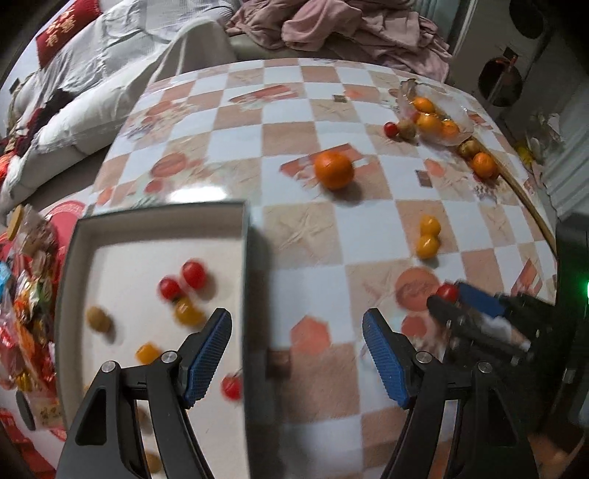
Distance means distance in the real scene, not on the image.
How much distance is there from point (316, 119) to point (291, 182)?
113mm

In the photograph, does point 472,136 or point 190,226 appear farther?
point 472,136

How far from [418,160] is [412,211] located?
3.29 inches

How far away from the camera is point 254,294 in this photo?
0.175 meters

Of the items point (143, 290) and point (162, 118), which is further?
point (162, 118)

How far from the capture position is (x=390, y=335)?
8.8 cm

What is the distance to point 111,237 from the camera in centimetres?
18.7

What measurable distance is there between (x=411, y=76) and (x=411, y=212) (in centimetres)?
38.1

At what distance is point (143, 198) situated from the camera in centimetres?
20.8

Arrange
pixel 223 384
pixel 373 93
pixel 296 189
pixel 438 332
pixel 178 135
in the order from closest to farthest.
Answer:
pixel 223 384
pixel 438 332
pixel 296 189
pixel 178 135
pixel 373 93

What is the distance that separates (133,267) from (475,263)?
1.137 feet

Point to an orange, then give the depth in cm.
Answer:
(333,170), 18.7 cm

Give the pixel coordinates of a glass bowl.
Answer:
(434, 120)

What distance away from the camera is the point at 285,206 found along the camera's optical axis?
0.673 ft

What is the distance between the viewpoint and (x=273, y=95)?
27.9 cm

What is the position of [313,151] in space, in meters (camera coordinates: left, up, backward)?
(-0.018, 0.110, -0.232)

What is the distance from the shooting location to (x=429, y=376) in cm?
6.1

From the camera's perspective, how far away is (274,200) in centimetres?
20.7

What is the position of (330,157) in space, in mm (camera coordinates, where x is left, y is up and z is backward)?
(-30, 85, -191)

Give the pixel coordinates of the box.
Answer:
[246, 258]
